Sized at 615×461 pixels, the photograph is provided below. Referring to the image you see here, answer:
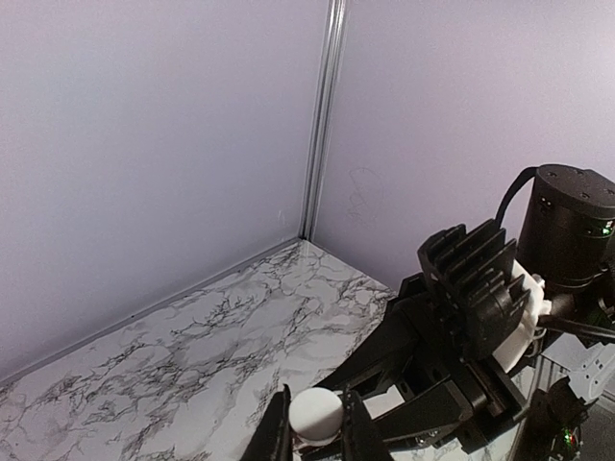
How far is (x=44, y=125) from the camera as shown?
1.133 ft

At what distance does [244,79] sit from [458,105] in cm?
43.8

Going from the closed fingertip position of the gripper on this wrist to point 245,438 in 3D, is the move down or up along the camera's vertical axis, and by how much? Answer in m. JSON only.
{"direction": "down", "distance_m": 0.252}

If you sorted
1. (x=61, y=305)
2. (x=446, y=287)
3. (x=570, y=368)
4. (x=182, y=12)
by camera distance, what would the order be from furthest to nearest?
(x=570, y=368), (x=61, y=305), (x=182, y=12), (x=446, y=287)

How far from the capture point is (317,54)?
2.312 ft

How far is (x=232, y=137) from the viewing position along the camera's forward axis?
635mm

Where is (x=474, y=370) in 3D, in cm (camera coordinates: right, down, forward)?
(7.8, 6.5, 13.6)

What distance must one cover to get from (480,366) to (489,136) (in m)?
0.568

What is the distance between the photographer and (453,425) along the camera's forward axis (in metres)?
0.124

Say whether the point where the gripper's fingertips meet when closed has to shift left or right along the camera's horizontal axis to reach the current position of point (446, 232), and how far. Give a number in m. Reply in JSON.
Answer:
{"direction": "right", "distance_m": 0.040}

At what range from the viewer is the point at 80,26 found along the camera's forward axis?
0.317 m

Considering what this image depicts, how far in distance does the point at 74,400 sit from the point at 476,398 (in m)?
0.589

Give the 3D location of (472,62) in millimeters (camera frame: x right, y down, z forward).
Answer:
(315, -345, 528)

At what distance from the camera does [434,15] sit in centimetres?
53.6

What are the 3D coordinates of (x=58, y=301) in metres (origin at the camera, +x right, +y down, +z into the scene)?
(-0.466, 0.117, 0.459)

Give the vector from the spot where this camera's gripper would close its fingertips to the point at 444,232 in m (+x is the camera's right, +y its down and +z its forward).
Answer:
(0.039, -0.054, 0.001)

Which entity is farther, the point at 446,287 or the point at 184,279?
the point at 184,279

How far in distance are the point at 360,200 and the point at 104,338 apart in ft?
2.226

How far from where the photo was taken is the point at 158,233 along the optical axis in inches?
23.34

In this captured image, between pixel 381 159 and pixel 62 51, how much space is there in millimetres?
683

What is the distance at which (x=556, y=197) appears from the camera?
13.3cm

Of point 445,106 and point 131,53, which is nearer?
point 131,53

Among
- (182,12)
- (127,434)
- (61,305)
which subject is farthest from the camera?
(61,305)

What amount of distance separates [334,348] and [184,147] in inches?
18.79

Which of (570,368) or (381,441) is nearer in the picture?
(381,441)

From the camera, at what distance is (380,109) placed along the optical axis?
2.311ft

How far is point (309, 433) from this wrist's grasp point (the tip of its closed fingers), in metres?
0.022
